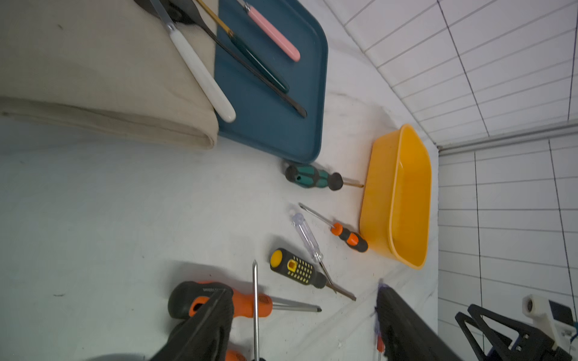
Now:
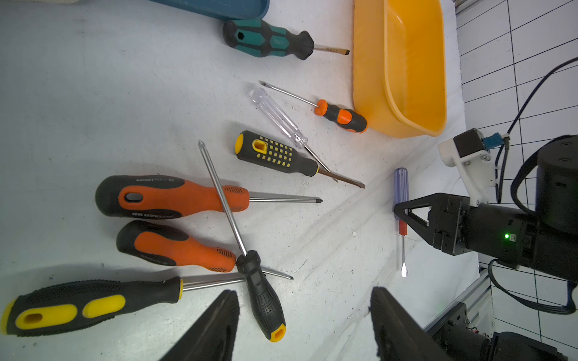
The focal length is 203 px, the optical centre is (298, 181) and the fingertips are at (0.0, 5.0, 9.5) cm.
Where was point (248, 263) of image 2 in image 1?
out of view
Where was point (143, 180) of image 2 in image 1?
[207, 290]
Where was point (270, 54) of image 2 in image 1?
[313, 187]
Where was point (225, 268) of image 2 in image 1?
out of view
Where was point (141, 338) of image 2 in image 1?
out of view
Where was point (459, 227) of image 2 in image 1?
out of view
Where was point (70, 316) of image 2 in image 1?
out of view
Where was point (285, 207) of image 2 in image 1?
[293, 313]
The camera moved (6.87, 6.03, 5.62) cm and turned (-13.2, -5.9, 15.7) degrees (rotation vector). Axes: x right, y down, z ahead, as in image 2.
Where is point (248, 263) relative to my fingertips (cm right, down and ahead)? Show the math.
Same point in image 1: out of view, so can't triangulate
Depth ≈ 17.5 cm
Right of the camera ≈ -4.4 cm
Down from the camera ≈ 6.6 cm
Offset = (right, down, depth) - fingertips = (-4.4, 6.6, 17.5) - (0.0, 5.0, 9.5) = (-4.4, 1.6, 8.0) cm
Is that point where the fingertips would close? no
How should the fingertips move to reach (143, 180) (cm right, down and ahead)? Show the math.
Same point in image 1: (207, 290)
Lens distortion: small
With the camera's turn undone = (207, 290) rotated by (13.2, 5.9, -15.7) degrees = (261, 248)
Shift in x = 261 - 143 = 118 px
Pixels from centre = 261 - 298 = -37 px
Depth = (focal length * move right - pixels from centre * move ahead) / shift = (203 * 6.87 - (-37) * 5.62) / 118 = (1394.61 - (-207.94)) / 118 = 1602.55 / 118 = 13.6 cm
Right of the camera = (x - centre x) * depth / focal length = (143 - 298) * 13.6 / 203 = -10.4 cm
Down from the camera = (y - centre y) * depth / focal length = (180 - 181) * 13.6 / 203 = -0.1 cm
Offset = (right, down, depth) - fingertips = (-10.4, -0.1, 13.6) - (0.0, 5.0, 9.5) = (-10.4, -5.1, 4.1) cm
Is that point where the fingertips would close? no
